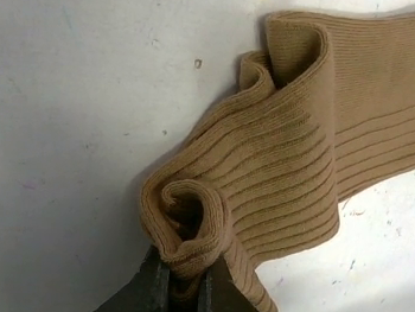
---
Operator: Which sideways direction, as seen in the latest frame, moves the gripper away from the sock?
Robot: left
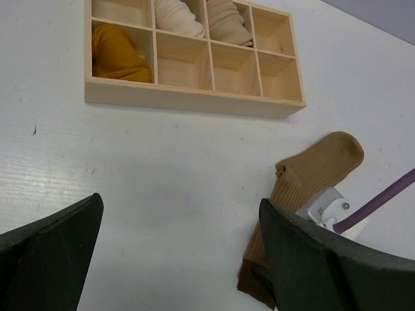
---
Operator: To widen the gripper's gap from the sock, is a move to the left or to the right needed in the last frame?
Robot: right
